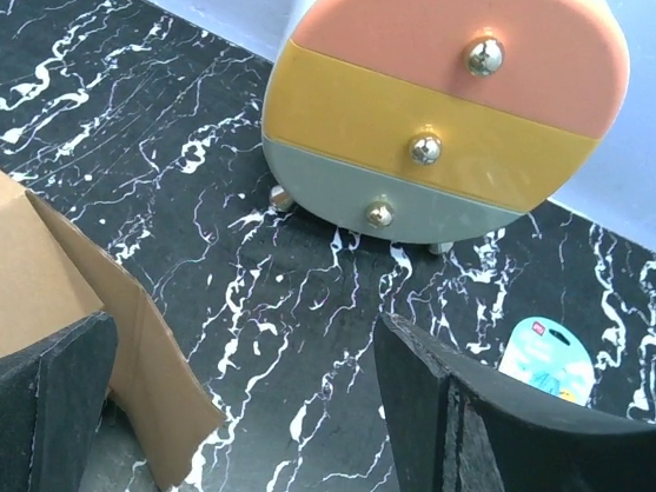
Query: If the centre marker had to be moved to sit on the metal knob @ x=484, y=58, should the marker go left or right?
Result: right
Query: After flipping this image so top swaps with bottom, is the metal knob on the right or left?
Result: right
